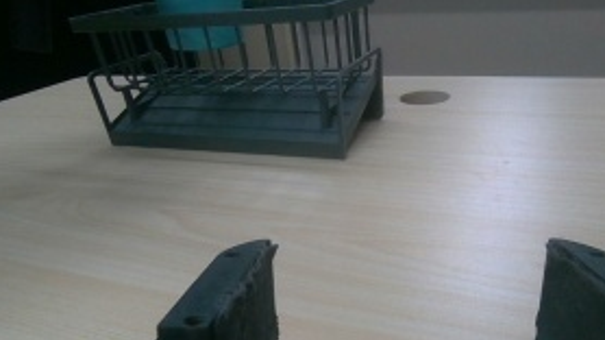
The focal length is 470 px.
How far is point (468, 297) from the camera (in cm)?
22.6
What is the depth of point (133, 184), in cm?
36.6
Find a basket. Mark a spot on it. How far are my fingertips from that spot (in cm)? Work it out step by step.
Where the fingertips would meet: at (402, 267), depth ≈ 11.2 cm
Basket: at (275, 94), depth ≈ 43.6 cm
Ahead = object depth - fingertip depth = 43.6 - 11.2 = 32.4 cm
Right of the fingertips ≈ -9.1 cm
Down from the fingertips ≈ -14.0 cm
Total distance = √(ahead² + right² + down²) = √(32.4² + (-9.1)² + (-14.0)²) = 36.4 cm
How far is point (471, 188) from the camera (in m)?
0.322
